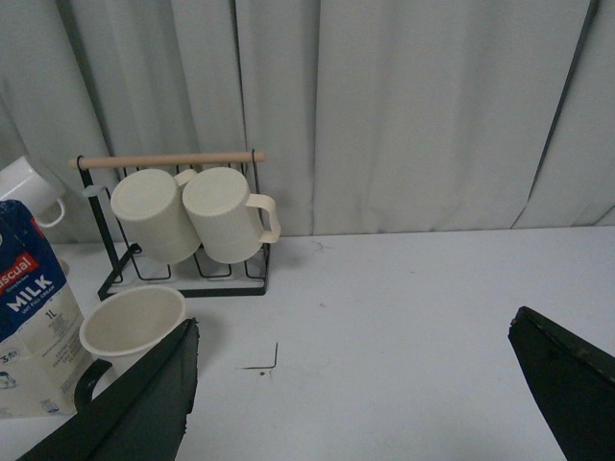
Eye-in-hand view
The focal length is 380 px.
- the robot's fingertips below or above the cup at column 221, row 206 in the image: below
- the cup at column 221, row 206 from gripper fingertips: 33.2 centimeters
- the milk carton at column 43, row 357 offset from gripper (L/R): left 23.4 centimeters
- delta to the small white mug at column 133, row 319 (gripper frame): left 19.0 centimeters, down 20.3 centimeters and forward 22.1 centimeters
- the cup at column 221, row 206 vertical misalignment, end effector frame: down 11.0 centimeters
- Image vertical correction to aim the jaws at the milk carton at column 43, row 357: down
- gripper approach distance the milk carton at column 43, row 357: 15.1 centimeters
